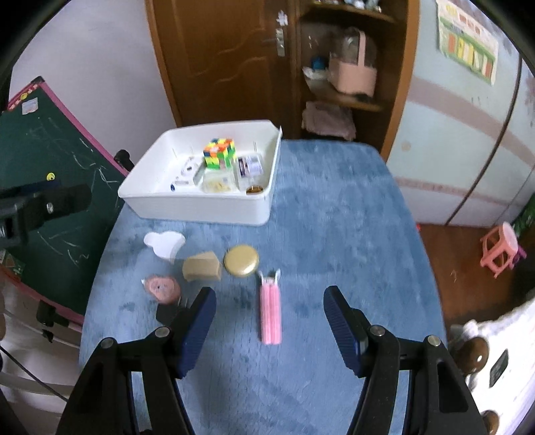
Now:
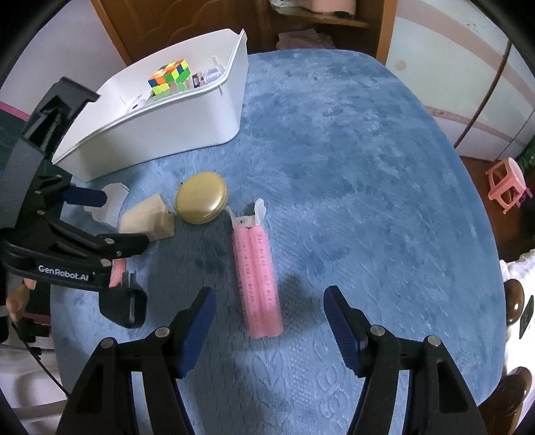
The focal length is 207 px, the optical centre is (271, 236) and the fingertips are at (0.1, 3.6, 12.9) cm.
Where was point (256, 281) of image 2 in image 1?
[271, 316]
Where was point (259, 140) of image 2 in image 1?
[281, 227]
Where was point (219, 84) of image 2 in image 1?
[265, 195]
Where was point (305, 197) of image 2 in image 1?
[304, 271]
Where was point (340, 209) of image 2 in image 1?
[323, 280]
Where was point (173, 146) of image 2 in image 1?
[223, 219]
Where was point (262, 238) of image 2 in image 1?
[277, 292]
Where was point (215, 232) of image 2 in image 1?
[248, 283]
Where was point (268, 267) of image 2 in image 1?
[278, 309]
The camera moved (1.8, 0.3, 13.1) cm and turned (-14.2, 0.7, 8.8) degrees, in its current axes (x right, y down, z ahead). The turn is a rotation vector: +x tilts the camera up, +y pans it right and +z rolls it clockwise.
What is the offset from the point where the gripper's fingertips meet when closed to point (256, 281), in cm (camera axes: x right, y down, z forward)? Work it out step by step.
In image 1: (271, 316)
Lens distortion: too large to triangulate
Estimated depth ≈ 14.4 cm
Right of the camera = (x - centre x) * depth / focal length = (256 - 271) * 14.4 / 207 = -1.0 cm
Down from the camera = (y - centre y) * depth / focal length = (281 - 236) * 14.4 / 207 = 3.1 cm
Offset = (right, down, depth) - fingertips = (-1.0, 3.1, 14.4) - (0.1, 3.6, 12.9) = (-1.1, -0.5, 1.5) cm
Would the fingertips close on that exact spot? no
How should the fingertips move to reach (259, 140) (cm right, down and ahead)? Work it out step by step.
In image 1: (281, 227)
Lens distortion: too large to triangulate
Estimated depth ≈ 20.9 cm
Right of the camera ≈ -1.3 cm
Down from the camera ≈ -10.6 cm
Offset = (right, down, depth) - fingertips = (-1.3, -10.6, 20.9) - (0.1, 3.6, 12.9) = (-1.4, -14.2, 8.0) cm
Would the fingertips close on that exact spot? no
